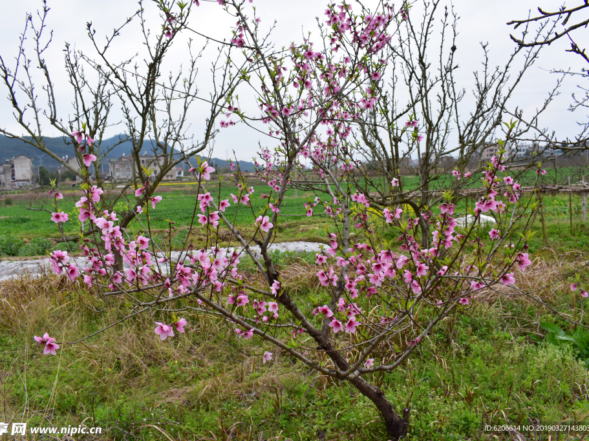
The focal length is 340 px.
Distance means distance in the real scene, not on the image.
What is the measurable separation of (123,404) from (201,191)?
7.52 feet

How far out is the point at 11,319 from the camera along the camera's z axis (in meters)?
4.48

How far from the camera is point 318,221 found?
12.3 meters

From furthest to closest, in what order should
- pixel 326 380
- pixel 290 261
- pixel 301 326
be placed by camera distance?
pixel 290 261
pixel 326 380
pixel 301 326

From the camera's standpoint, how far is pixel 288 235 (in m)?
9.78

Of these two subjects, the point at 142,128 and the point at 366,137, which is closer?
the point at 142,128

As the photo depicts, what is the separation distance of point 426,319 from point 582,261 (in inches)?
144

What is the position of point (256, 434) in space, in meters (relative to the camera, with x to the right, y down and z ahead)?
(-0.29, 1.65, 2.59)

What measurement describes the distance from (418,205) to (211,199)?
151 inches

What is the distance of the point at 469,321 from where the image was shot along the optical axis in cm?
403

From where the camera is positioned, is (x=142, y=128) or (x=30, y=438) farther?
(x=142, y=128)

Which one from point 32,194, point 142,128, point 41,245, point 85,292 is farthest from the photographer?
point 32,194

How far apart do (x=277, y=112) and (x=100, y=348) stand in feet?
10.7

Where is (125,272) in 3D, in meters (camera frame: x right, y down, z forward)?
(-1.21, 0.37, 2.43)

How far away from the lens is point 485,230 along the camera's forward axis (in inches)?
307

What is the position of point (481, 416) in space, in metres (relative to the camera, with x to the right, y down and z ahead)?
(1.41, 1.47, 2.51)

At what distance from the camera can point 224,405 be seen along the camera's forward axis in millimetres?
2915

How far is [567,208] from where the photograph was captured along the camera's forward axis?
12.4m

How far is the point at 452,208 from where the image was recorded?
216 centimetres

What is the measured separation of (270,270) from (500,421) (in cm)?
208

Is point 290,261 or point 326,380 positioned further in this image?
point 290,261

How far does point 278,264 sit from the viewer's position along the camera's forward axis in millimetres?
5955

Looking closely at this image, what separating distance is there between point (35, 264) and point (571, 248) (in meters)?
10.7
